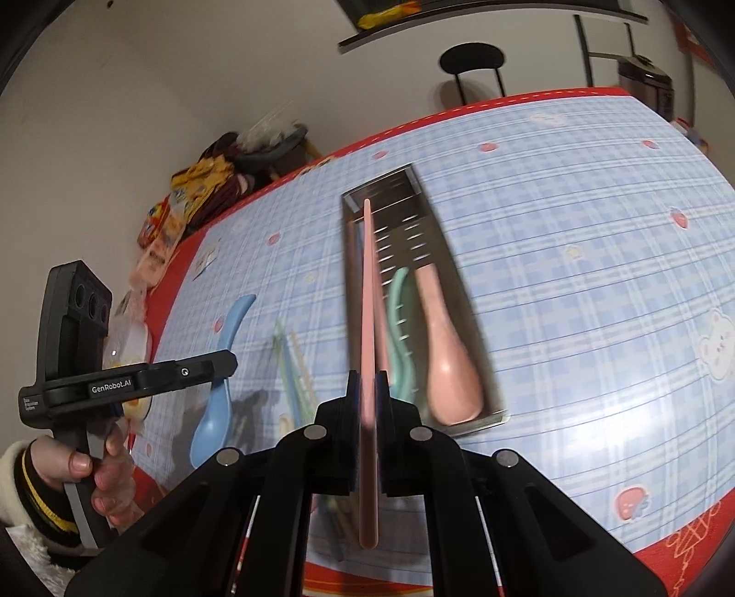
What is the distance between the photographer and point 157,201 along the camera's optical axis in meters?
0.800

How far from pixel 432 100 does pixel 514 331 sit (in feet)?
3.861

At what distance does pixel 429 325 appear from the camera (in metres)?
0.213

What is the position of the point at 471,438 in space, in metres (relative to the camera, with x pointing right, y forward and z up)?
(0.072, 0.170, -0.092)

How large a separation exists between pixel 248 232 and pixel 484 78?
3.647 ft

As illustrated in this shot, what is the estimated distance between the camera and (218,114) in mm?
977

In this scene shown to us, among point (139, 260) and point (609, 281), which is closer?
point (609, 281)

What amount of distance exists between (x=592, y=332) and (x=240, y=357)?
366mm

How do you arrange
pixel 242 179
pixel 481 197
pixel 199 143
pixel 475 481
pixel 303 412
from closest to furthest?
1. pixel 475 481
2. pixel 303 412
3. pixel 481 197
4. pixel 242 179
5. pixel 199 143

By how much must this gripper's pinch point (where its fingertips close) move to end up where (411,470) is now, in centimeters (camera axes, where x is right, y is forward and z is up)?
(1.2, -6.0, -1.0)

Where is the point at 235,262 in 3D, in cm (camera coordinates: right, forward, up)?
(-23.2, 46.0, 7.5)

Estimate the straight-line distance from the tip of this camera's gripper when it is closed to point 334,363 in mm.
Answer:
132

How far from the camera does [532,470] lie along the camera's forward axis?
5.8 cm

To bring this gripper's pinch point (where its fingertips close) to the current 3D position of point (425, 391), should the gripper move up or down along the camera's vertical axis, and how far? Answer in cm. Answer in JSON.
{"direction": "down", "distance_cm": 2.6}

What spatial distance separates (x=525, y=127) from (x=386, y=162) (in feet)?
0.747

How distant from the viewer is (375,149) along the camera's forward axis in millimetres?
443

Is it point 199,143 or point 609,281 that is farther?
point 199,143

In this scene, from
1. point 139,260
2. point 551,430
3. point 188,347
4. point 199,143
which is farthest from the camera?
point 199,143

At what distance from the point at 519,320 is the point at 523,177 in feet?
0.602

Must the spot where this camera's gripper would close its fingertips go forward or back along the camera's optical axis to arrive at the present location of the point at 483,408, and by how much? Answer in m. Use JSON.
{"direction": "forward", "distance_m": 0.029}

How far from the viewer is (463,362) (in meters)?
0.189

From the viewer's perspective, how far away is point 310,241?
37.6cm

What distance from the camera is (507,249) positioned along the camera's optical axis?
0.760 feet

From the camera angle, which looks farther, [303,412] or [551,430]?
[303,412]

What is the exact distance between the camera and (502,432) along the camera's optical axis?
16.2cm

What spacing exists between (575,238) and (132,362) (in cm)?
67.6

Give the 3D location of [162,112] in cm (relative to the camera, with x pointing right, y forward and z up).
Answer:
(-91.4, 78.8, 86.6)
